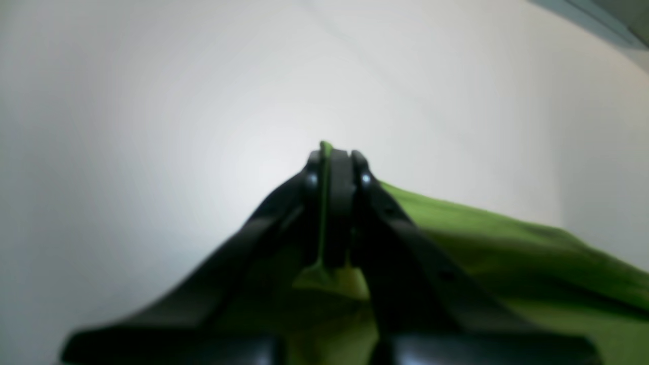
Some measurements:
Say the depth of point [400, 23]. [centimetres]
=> 30.6
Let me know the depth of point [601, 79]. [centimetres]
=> 35.0
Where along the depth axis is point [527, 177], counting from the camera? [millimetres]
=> 248
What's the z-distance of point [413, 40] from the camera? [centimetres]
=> 29.6
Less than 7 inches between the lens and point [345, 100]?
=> No
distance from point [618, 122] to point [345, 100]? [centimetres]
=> 33.4
